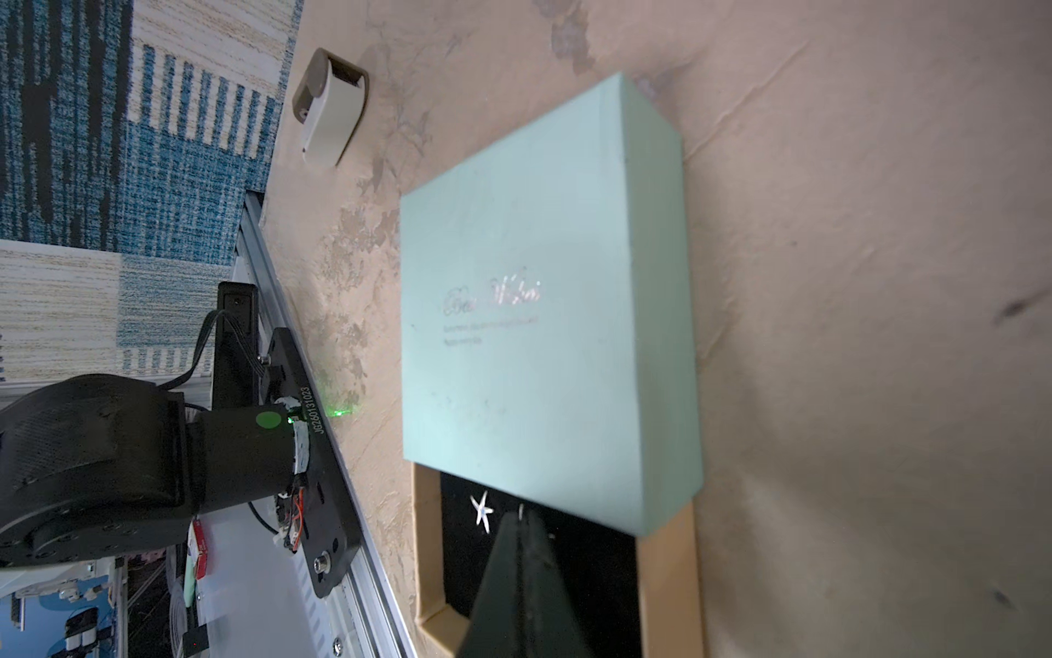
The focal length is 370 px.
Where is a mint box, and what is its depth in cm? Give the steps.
Pixel: (549, 387)
Edges: (531, 123), (556, 508)
Apparent size = √((556 - 531)² + (508 - 123)²) = 386 px
True size ≈ 8.8 cm
Depth = focal length · true size / apparent size = 370 · 8.8 / 386 = 8.4 cm
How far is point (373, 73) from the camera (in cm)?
23.1
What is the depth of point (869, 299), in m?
0.078
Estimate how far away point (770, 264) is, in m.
0.090
